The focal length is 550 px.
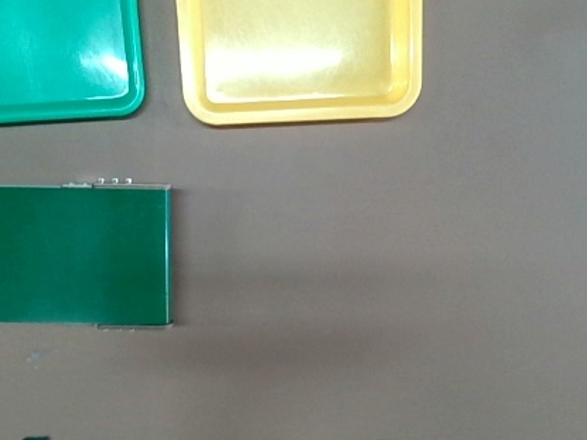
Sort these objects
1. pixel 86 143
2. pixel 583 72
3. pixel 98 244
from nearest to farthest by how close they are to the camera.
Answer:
pixel 98 244, pixel 86 143, pixel 583 72

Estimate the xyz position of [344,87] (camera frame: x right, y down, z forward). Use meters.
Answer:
(0.057, -0.152, 0.644)

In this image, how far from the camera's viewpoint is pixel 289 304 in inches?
26.30

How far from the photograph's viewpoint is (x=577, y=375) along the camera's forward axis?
71.6cm

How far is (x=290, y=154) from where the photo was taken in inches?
25.40

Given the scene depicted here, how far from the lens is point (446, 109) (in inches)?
25.80

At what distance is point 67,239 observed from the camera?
567mm

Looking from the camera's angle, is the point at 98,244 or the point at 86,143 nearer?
the point at 98,244

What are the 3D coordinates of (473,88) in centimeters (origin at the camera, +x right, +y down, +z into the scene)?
(20.6, -15.0, 65.5)

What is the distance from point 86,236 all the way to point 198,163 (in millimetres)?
153

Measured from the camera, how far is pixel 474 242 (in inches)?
26.77

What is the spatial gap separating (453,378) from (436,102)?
0.34m

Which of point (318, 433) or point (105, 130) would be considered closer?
point (105, 130)

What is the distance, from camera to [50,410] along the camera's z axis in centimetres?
65.9

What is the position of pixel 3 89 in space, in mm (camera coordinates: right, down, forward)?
(-329, -148, 606)

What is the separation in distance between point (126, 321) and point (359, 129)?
0.34m

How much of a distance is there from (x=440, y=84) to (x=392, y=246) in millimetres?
195

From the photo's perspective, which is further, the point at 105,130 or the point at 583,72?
the point at 583,72

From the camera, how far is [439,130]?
0.66m

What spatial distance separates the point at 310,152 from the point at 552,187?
0.968 feet

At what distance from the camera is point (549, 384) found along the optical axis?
0.71 metres

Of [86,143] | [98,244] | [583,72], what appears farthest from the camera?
[583,72]

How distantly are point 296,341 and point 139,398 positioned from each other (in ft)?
0.69
